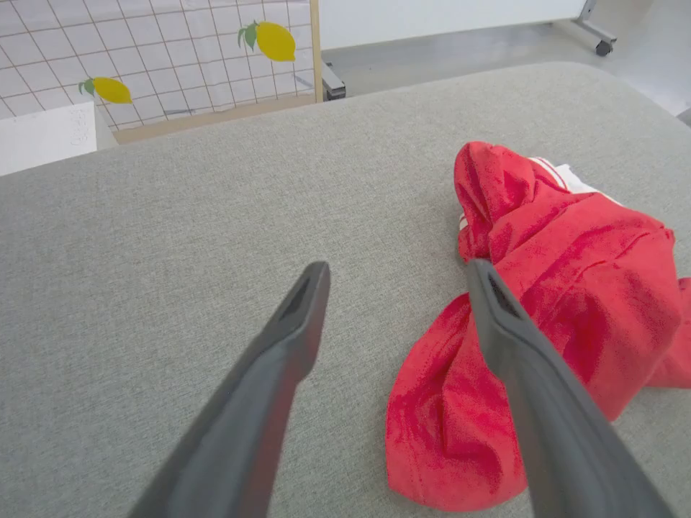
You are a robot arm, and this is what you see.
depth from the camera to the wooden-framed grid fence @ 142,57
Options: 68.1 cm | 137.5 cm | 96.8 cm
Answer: 68.1 cm
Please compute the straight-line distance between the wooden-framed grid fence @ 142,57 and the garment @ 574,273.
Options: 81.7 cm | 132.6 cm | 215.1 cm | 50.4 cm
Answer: 81.7 cm
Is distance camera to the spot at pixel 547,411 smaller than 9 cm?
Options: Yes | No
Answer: Yes
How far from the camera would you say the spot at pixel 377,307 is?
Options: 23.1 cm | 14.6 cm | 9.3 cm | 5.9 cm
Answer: 23.1 cm
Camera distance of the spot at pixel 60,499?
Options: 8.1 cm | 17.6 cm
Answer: 17.6 cm
